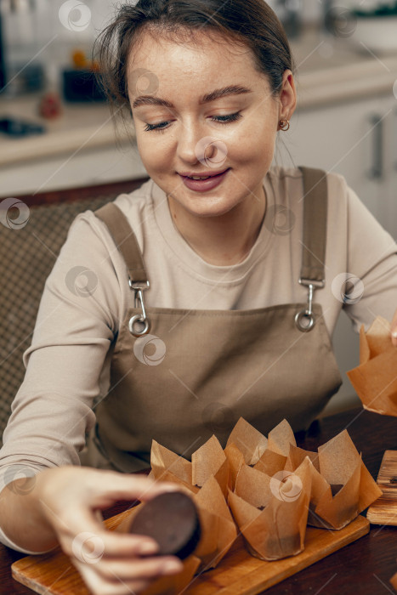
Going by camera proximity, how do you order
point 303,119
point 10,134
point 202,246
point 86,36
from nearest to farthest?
1. point 202,246
2. point 10,134
3. point 303,119
4. point 86,36

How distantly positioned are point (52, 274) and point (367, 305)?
1.60ft

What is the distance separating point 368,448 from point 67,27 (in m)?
2.06

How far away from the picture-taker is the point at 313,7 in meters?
3.09

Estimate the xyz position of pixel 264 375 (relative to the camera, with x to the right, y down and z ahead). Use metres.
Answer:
(0.09, 0.11, 1.09)

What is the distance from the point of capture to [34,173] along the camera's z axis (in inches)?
72.9

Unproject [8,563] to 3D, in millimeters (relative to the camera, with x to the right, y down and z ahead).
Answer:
(-183, 257, 746)

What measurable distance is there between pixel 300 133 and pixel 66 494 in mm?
1782

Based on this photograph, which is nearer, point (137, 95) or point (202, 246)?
point (137, 95)

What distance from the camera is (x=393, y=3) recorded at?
9.12ft

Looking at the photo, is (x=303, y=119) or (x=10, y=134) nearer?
(x=10, y=134)

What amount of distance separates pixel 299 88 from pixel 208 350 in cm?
130

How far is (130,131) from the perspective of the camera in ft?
5.66

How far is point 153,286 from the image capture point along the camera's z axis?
1.09 meters

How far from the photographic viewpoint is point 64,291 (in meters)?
1.02

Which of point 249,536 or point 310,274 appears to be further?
point 310,274

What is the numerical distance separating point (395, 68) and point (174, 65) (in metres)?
1.69

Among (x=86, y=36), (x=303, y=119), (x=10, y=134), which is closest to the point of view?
(x=10, y=134)

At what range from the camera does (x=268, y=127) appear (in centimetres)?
99

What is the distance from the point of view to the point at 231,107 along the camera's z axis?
0.92 m

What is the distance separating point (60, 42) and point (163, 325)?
70.5 inches

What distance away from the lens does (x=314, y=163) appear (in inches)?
90.2

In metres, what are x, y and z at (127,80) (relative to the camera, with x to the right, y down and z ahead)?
(-0.10, -0.29, 1.05)
